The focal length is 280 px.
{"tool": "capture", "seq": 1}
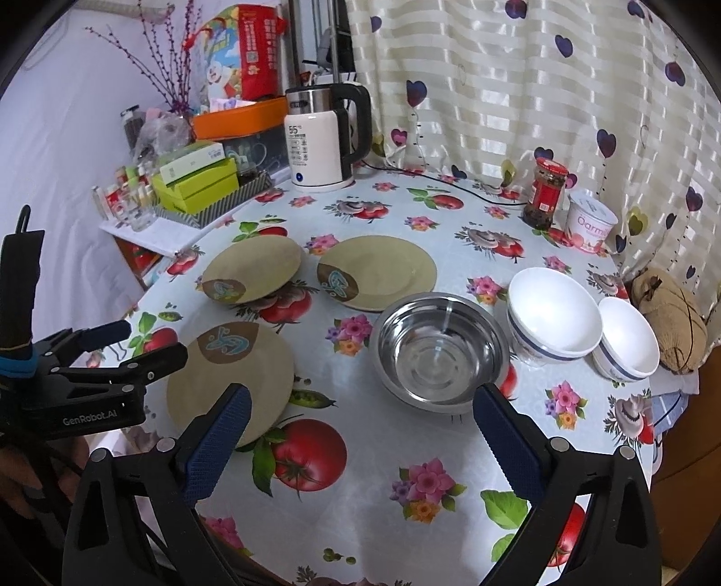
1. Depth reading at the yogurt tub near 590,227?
About 36.2 cm
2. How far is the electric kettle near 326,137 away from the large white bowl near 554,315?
About 49.8 cm
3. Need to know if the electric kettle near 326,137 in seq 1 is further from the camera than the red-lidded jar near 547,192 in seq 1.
Yes
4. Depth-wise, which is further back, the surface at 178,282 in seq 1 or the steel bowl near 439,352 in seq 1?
The surface at 178,282 in seq 1
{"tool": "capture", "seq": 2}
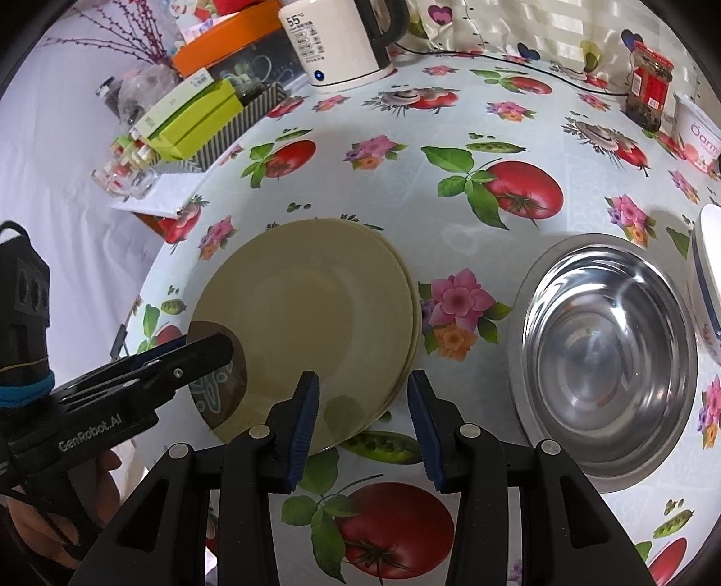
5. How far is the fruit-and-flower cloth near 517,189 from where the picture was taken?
About 17.5 cm
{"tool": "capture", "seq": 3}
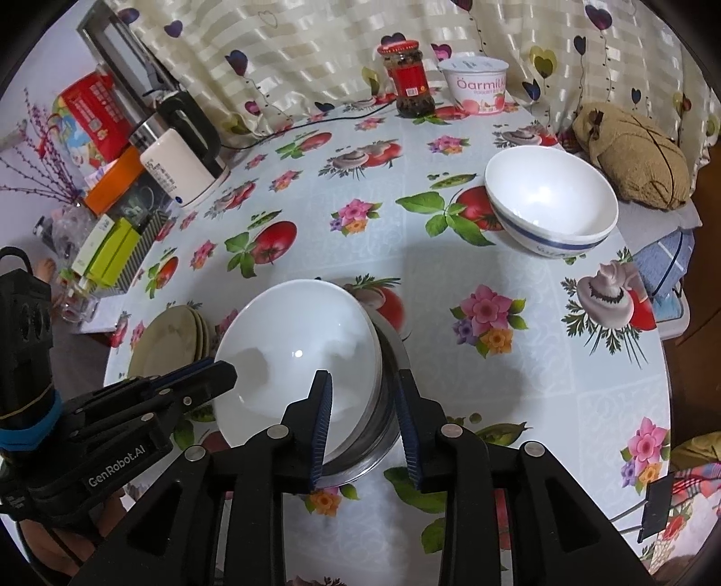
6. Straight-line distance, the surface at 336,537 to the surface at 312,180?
About 40.4 cm
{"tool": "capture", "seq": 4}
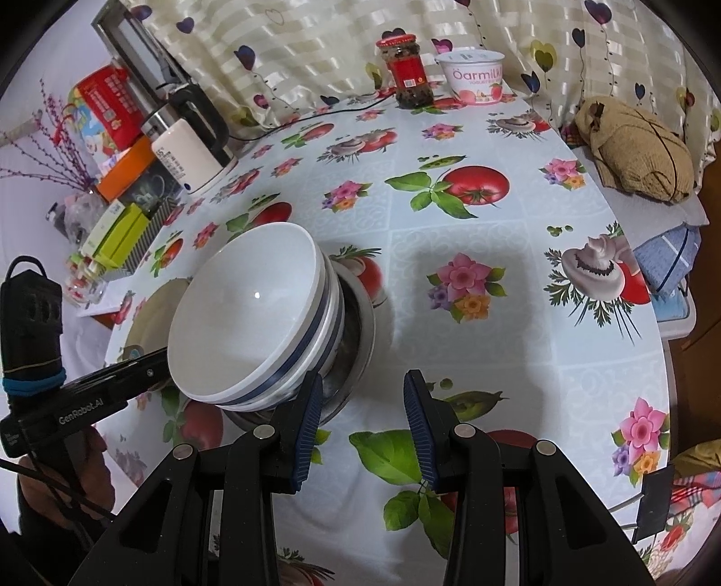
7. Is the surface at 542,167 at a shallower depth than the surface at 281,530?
No
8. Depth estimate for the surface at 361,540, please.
About 12.6 cm
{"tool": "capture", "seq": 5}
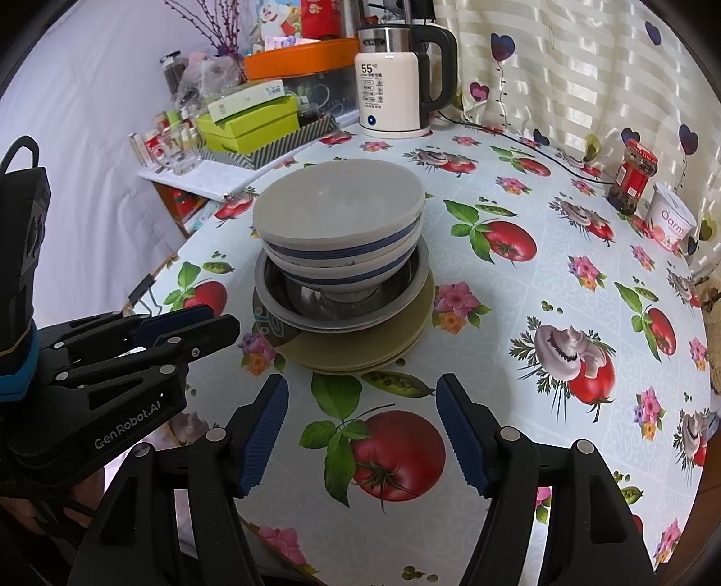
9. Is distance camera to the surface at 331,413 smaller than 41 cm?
Yes
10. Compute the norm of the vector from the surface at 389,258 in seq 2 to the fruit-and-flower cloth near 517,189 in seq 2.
About 13.0 cm
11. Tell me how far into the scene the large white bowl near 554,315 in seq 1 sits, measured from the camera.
About 25.1 cm
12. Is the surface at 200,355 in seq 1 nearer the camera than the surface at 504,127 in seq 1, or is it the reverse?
The surface at 200,355 in seq 1
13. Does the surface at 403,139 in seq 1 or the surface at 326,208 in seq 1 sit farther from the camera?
The surface at 403,139 in seq 1
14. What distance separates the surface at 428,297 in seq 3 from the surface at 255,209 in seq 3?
About 29.5 cm
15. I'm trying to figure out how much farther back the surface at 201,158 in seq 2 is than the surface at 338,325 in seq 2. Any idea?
About 19.1 cm
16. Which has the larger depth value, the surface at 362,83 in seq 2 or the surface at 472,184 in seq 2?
The surface at 362,83 in seq 2
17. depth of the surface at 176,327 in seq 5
About 14.2 cm
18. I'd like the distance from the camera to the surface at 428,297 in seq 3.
About 21.3 cm
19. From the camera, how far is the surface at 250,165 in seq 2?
About 30.1 cm
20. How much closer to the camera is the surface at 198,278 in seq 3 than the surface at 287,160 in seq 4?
6.7 cm
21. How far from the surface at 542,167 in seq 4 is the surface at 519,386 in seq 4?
About 23.1 cm
